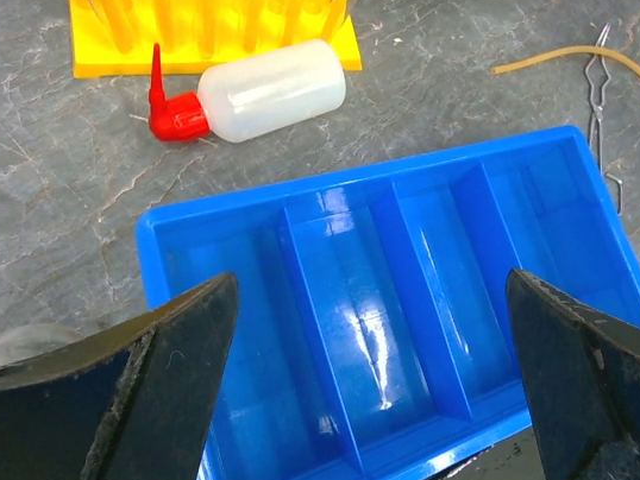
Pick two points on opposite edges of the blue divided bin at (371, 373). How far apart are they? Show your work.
True size: about 19.7 cm
Edge pixels: (376, 165), (438, 471)
Apparent size = sqrt((438 - 376)^2 + (471 - 165)^2) = 312 px
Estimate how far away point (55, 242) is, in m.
0.324
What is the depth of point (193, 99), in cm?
33.7
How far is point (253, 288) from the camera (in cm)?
35.2
